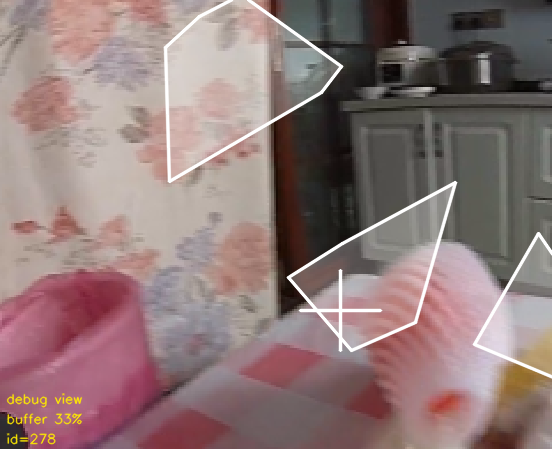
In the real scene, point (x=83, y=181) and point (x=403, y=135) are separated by 152cm, point to point.
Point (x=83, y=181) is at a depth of 64cm.
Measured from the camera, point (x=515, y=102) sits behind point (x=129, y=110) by 90cm.
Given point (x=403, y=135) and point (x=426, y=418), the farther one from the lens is point (x=403, y=135).
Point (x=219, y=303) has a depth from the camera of 81cm.
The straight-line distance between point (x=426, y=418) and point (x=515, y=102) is 163cm.
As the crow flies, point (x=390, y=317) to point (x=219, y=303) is 58cm.
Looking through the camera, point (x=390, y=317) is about 25cm away.
